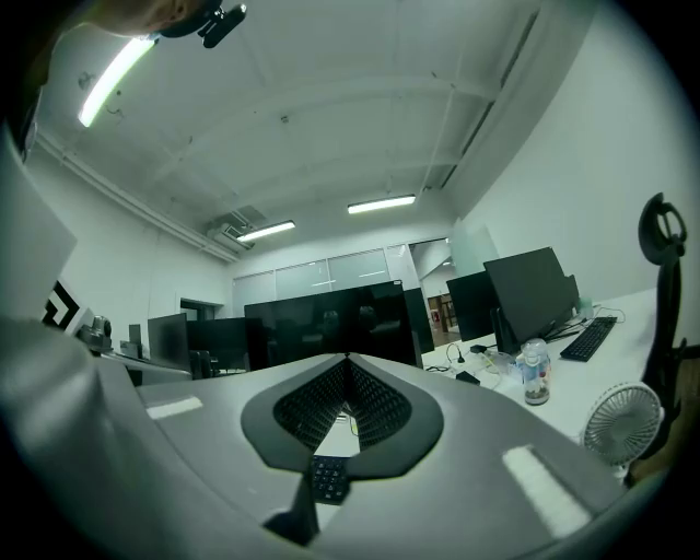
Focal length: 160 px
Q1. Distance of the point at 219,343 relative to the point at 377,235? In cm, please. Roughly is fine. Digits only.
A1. 307

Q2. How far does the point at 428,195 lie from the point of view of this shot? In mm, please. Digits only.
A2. 3416

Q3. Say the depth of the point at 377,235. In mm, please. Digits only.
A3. 3288

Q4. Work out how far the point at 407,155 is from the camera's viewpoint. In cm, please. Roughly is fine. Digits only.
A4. 249

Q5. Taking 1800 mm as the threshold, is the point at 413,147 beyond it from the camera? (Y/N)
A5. Y

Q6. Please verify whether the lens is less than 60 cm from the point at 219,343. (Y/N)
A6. N

